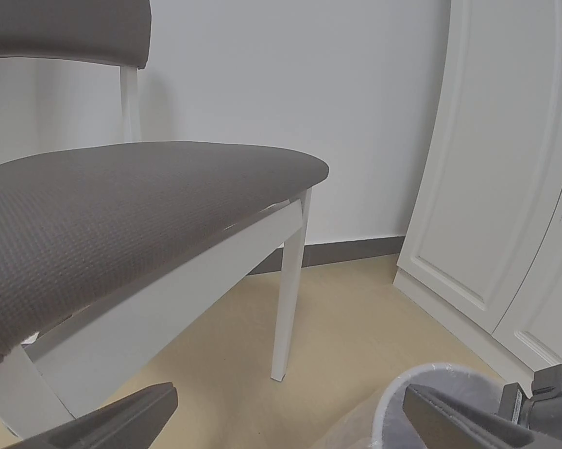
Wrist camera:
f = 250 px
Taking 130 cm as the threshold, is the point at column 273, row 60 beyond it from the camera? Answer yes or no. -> no
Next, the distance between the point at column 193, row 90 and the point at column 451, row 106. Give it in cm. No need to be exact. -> 70
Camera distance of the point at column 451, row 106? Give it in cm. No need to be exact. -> 62
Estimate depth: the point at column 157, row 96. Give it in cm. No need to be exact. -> 56
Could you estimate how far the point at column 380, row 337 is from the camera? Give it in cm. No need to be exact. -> 61
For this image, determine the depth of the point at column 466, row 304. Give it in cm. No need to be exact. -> 59
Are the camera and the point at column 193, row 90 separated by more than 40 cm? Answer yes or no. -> yes
